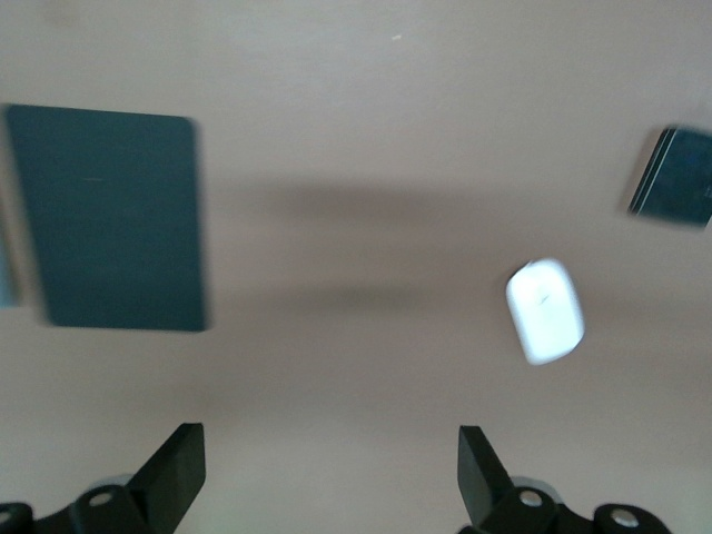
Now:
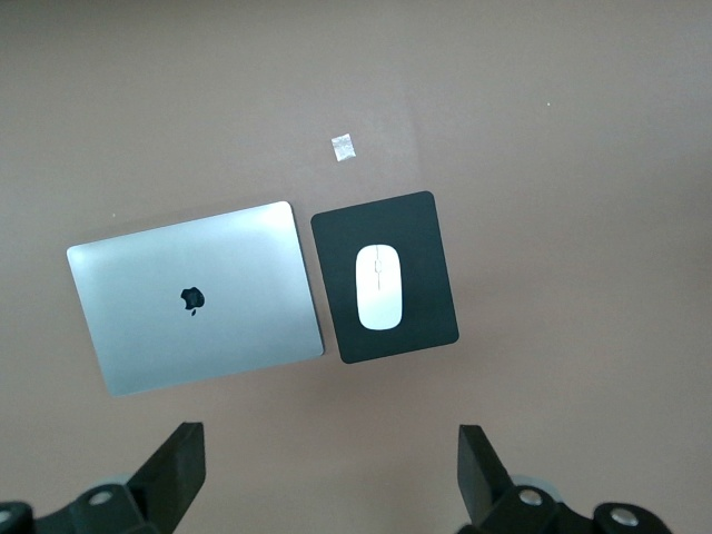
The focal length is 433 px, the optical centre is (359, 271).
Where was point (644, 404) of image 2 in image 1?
[423, 440]
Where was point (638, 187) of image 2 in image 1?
[485, 190]
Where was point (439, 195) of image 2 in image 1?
[208, 127]
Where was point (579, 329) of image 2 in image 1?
[366, 347]
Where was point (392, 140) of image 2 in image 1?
[142, 19]
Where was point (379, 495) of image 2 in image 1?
[93, 476]
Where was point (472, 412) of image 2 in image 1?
[217, 410]
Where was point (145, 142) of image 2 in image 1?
out of view
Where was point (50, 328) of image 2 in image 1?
out of view
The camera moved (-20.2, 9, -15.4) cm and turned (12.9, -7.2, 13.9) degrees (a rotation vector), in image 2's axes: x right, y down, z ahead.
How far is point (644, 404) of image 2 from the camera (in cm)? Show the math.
Same point in image 1: (423, 440)
Lens distortion: small
Without the rotation = (423, 440) rotated by (-12.9, 7.2, -13.9) degrees = (550, 541)
Disparity in y = 541 - 404 = 137 px
Pixels from centre = 541 - 271 = 270 px
Depth = (focal length · move down - pixels from centre · move ahead) / disparity = (433 · 9 - 270 · (-15.4)) / 137 = (3897 - (-4158)) / 137 = 8055 / 137 = 58.8 cm
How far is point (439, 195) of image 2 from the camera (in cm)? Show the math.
Same point in image 1: (208, 127)
Lens distortion: small
Without the rotation = (208, 127) rotated by (-12.9, 7.2, -13.9) degrees = (255, 262)
Disparity in x = 255 - 439 = -184 px
Pixels from centre = 255 - 359 = -104 px
Depth = (focal length · move right - pixels from centre · move ahead) / disparity = (433 · (-20.2) - (-104) · (-15.4)) / (-184) = (-8746.6 - 1601.6) / (-184) = -10348.2 / (-184) = 56.2 cm
